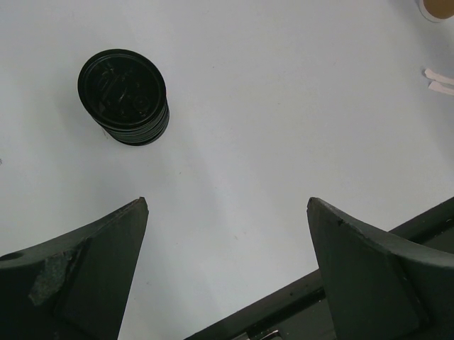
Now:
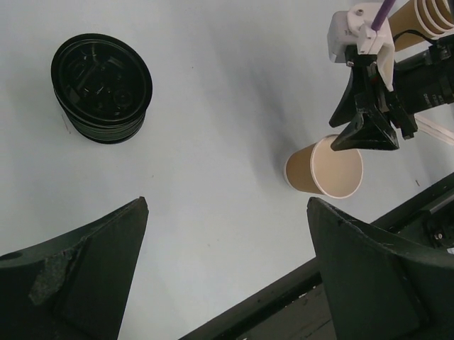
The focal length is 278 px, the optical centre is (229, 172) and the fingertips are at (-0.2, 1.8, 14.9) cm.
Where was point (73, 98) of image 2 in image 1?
[100, 108]
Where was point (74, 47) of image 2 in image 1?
[95, 65]
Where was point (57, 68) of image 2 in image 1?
[82, 85]
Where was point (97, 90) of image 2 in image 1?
[119, 99]
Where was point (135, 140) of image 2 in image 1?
[163, 140]
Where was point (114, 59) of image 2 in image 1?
[133, 69]
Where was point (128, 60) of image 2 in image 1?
[142, 68]
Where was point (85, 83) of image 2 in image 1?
[108, 93]
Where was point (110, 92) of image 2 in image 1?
[130, 99]
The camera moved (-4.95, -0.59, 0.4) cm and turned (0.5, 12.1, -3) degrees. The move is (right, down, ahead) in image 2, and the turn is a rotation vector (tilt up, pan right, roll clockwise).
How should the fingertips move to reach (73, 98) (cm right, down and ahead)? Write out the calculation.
Same point in image 1: (100, 108)
Lens distortion: small
Without the rotation = (100, 108) rotated by (-0.5, -12.1, 3) degrees = (24, 93)
Parallax in x = 24 - 73 = -49 px
Pixels from centre = 24 - 229 = -205 px
Depth = (focal length * move right - pixels from centre * move ahead) / parallax = (278 * (-4.95) - (-205) * 0.4) / (-49) = (-1376.1 - (-82)) / (-49) = -1294.1 / (-49) = 26.4 cm
Right of the camera ≈ -15.0 cm
Down from the camera ≈ -7.1 cm
Offset = (right, down, depth) - fingertips = (-15.0, -7.1, 26.4) - (-0.2, 1.8, 14.9) = (-14.8, -8.9, 11.5) cm
If I closed now, would that point be between the fingertips? no
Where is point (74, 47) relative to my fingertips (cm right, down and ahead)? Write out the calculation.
Same point in image 1: (95, 65)
Lens distortion: small
Without the rotation = (95, 65) rotated by (-0.5, -12.1, 3) degrees = (21, 44)
Parallax in x = 21 - 74 = -53 px
Pixels from centre = 21 - 229 = -208 px
Depth = (focal length * move right - pixels from centre * move ahead) / parallax = (278 * (-4.95) - (-208) * 0.4) / (-53) = (-1376.1 - (-83.2)) / (-53) = -1292.9 / (-53) = 24.4 cm
Right of the camera ≈ -13.8 cm
Down from the camera ≈ -11.1 cm
Offset = (right, down, depth) - fingertips = (-13.8, -11.1, 24.4) - (-0.2, 1.8, 14.9) = (-13.6, -12.9, 9.5) cm
If I closed now, would that point be between the fingertips? no
